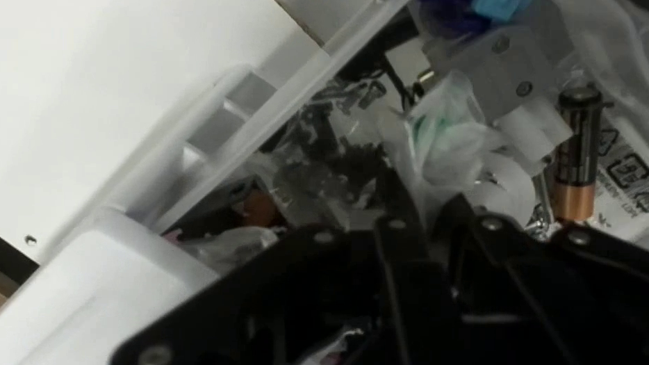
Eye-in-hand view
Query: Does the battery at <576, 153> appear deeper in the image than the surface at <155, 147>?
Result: nope
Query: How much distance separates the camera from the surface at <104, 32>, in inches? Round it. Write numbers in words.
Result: thirteen inches
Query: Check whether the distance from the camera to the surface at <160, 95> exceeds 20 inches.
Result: nope
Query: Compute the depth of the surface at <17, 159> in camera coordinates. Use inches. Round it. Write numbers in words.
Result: fifteen inches
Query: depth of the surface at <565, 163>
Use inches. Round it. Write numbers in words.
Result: seven inches
